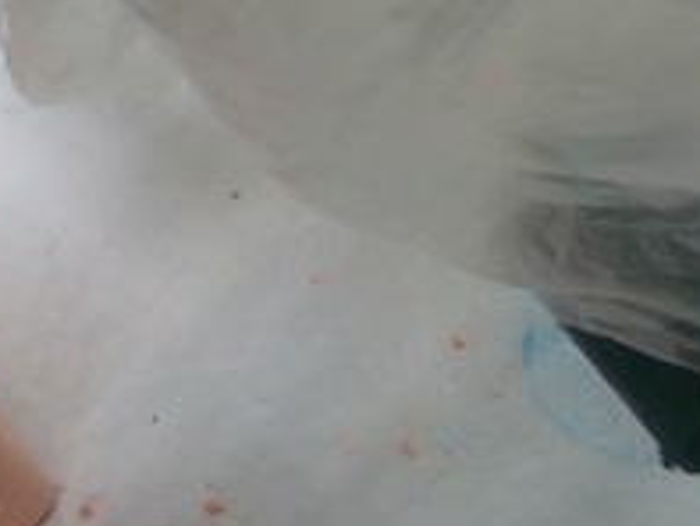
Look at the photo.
* **3D distance between the spot at <485, 438> and the spot at <275, 435>:** 47 mm
* **camera depth of the spot at <158, 222>:** 236 mm
* **proximity winner the spot at <275, 435> vs the spot at <151, 236>:** the spot at <275, 435>
